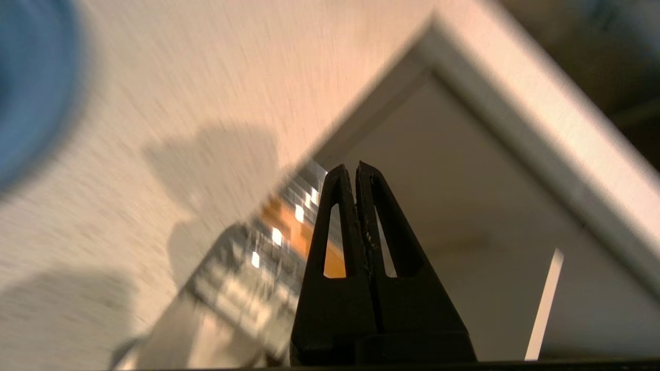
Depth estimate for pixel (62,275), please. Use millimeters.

roughly 172 millimetres

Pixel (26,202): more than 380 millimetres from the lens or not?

no

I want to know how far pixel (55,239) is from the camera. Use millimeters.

roughly 176 millimetres

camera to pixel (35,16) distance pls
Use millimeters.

roughly 183 millimetres

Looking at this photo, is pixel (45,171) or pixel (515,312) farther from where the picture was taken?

pixel (515,312)

